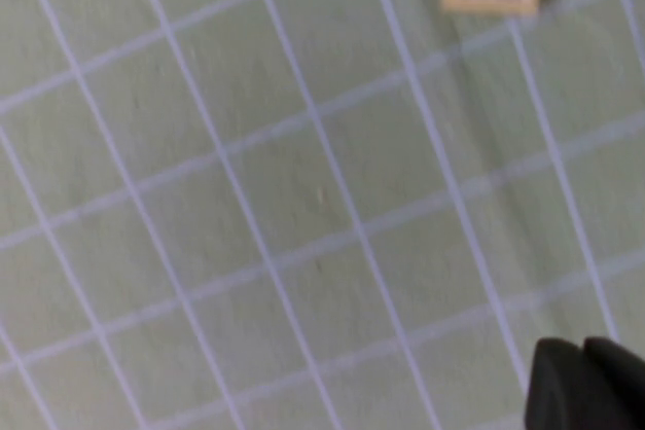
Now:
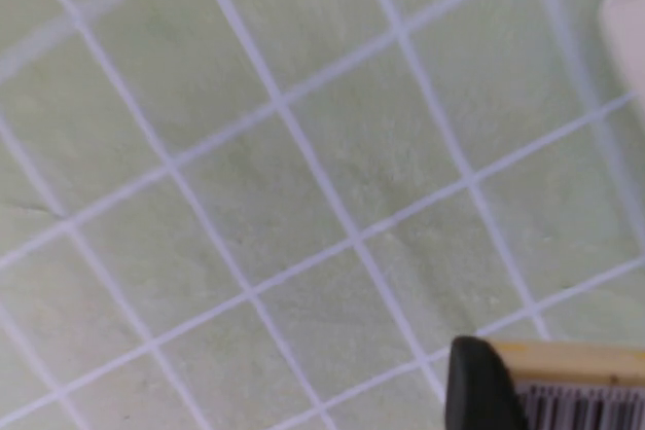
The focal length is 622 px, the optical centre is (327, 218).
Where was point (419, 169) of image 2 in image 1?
out of view
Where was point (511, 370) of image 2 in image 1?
on the gripper
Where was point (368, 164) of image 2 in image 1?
out of view
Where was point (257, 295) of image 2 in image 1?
[272, 6]
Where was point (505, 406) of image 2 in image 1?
on the gripper
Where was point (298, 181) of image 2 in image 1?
out of view
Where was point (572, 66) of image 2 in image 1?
out of view
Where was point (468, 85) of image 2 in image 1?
out of view
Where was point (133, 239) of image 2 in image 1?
out of view
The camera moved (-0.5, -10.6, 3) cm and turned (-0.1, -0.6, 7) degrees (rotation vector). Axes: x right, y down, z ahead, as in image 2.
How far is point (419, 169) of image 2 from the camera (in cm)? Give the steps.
Same point in image 1: out of view, so can't triangulate
Depth ≈ 19.8 cm
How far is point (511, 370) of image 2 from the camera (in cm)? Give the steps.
Same point in image 1: it moves with the camera, so can't triangulate
Depth ≈ 10.7 cm
